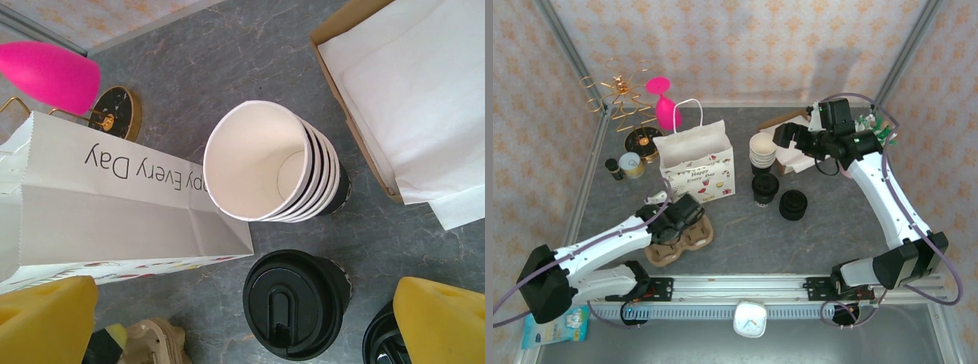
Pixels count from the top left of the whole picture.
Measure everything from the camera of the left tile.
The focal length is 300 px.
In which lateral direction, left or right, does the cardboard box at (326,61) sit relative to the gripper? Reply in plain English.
To line up with the cardboard box at (326,61), the gripper must shift right.
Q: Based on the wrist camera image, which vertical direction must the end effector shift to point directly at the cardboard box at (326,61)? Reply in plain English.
In the wrist camera image, pointing straight at the cardboard box at (326,61) requires the gripper to move up.
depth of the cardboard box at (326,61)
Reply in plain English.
Relative to the camera, the cardboard box at (326,61) sits at a depth of 352 millimetres.
